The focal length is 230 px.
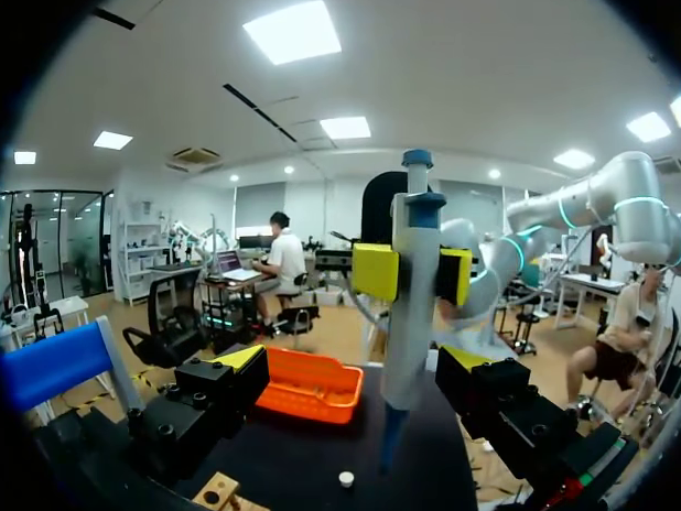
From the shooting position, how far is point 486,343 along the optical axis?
1.935m

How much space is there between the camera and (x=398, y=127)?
2.795m

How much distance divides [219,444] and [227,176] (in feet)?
17.733

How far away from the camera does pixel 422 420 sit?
1.274 feet

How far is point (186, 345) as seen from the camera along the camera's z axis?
1.108m

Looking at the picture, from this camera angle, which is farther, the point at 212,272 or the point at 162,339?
the point at 212,272

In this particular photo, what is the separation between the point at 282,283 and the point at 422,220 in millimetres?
2502

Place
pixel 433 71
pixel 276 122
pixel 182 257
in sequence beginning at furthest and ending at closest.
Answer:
pixel 182 257
pixel 276 122
pixel 433 71

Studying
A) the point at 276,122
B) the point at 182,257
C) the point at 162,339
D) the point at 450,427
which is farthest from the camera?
the point at 182,257

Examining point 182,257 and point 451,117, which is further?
point 182,257

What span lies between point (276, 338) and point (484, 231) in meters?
4.946

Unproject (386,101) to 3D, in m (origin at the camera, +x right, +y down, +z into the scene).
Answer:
(0.486, -1.718, 2.163)

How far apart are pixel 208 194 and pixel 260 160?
2.338 metres

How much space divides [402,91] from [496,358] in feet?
9.129

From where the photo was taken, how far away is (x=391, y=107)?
7.471 ft

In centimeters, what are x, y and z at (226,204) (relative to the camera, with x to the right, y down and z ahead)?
(-322.0, -145.8, 594.7)

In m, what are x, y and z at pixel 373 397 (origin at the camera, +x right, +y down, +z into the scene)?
(0.076, 0.342, 0.488)

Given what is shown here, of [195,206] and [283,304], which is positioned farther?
[195,206]

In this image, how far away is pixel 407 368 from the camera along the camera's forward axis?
0.336ft

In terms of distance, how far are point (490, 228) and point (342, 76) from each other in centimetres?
476.3

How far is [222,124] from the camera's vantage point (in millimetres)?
2437

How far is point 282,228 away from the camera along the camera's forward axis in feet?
8.413

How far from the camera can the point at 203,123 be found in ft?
7.461
